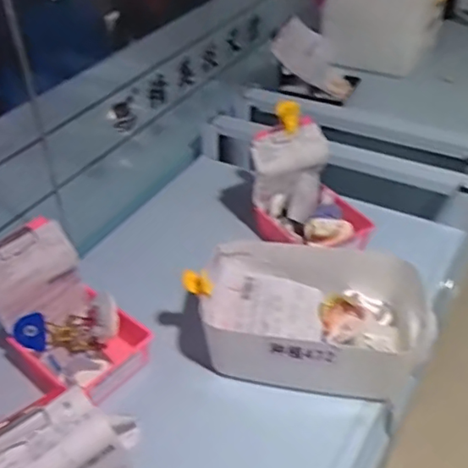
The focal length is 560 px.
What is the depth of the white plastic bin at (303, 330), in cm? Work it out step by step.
Edges: (198, 304), (436, 333)
Physical size: about 36.9 cm
Apparent size = sqrt((436 - 198)^2 + (333 - 304)^2) = 240 px
Distance = focal length * physical size / apparent size = 560 * 36.9 / 240 = 86.1 cm
